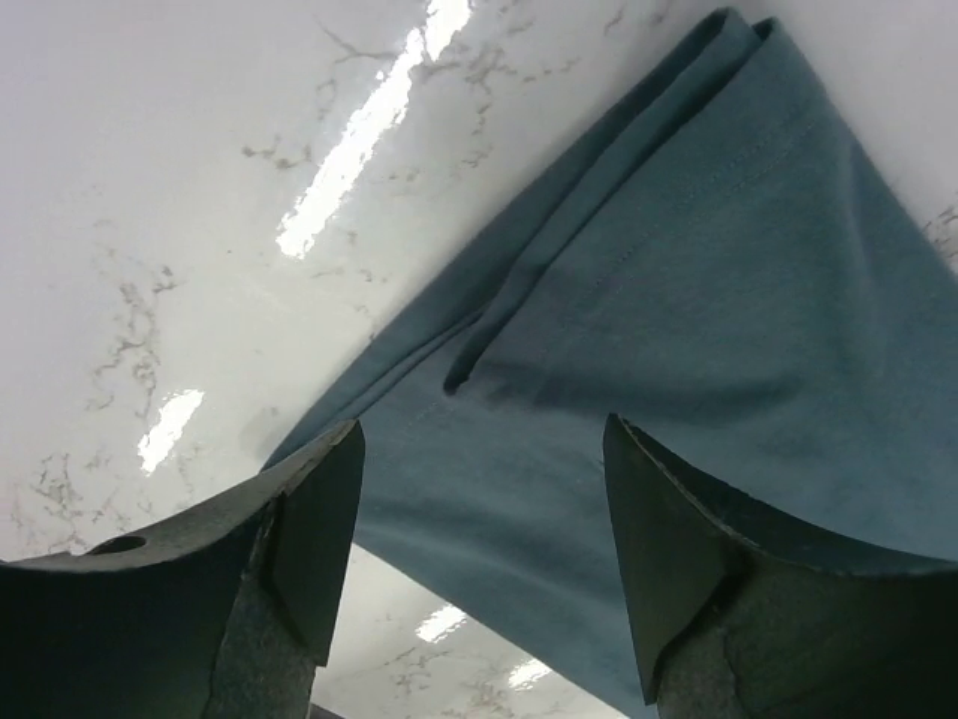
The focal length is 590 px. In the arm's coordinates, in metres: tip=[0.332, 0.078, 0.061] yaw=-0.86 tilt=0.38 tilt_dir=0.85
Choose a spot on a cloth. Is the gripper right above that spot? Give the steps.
Cloth: pixel (713, 277)
Going straight down, the gripper lands at: (491, 346)
Gap right in the picture: about 0.067 m
Gap up in the picture: about 0.024 m
Picture right, in the arm's axes = (cos(yaw), sin(yaw)) = (cos(-0.86), sin(-0.86)) = (0.652, -0.758)
Picture up, in the arm's axes = (-sin(yaw), cos(yaw)) = (0.758, 0.652)
Move = gap right * picture right + gap up * picture up = 0.067 * (0.652, -0.758) + 0.024 * (0.758, 0.652) = (0.062, -0.035) m
Target = tip + move = (0.332, 0.078) + (0.062, -0.035) = (0.394, 0.043) m
Length of the move = sqrt(0.062^2 + (-0.035)^2) = 0.071 m
Lined up (within 0.02 m)? 0.071 >= 0.02, so no
